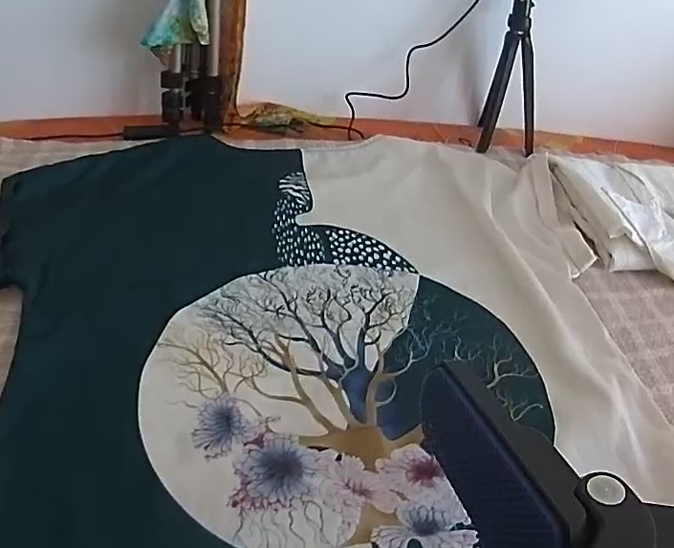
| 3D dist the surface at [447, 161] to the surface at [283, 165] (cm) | 19.9 |
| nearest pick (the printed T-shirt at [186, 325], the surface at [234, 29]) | printed T-shirt at [186, 325] |
